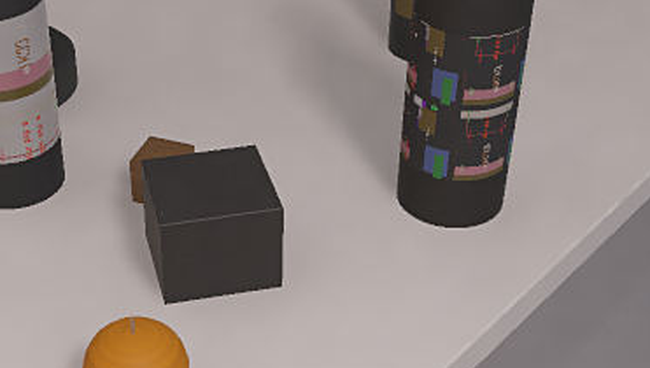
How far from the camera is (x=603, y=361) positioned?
164.8 centimetres

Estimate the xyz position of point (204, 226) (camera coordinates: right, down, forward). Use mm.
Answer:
(-75, 27, 741)

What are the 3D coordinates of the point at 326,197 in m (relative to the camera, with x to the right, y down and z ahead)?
(0.001, 0.010, 0.873)

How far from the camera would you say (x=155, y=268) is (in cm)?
79.7

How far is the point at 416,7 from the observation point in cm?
78.2

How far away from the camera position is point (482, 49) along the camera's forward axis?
767 mm

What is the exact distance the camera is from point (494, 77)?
782 mm

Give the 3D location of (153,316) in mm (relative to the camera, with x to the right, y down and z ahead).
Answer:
(-110, 85, 760)

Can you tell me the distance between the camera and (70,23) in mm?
1079

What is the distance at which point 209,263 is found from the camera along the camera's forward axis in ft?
2.491

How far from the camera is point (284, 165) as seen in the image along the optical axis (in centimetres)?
90.4

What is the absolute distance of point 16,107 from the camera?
0.802 m
